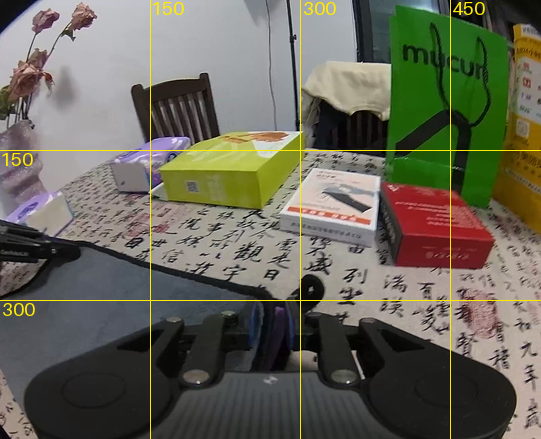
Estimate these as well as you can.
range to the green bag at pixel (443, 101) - 22.7 centimetres
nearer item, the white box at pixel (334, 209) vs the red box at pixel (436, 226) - The red box
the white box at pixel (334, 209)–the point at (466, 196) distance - 22.7 centimetres
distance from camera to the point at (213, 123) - 106.0 centimetres
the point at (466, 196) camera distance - 28.4 centimetres
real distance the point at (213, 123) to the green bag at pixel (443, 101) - 103.9 centimetres
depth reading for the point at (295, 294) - 19.3 centimetres
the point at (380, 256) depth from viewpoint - 22.0 centimetres
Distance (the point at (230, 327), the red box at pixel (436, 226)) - 20.0 centimetres
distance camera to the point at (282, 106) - 144.8 centimetres
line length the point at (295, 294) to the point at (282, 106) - 155.7 centimetres
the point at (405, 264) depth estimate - 20.4 centimetres
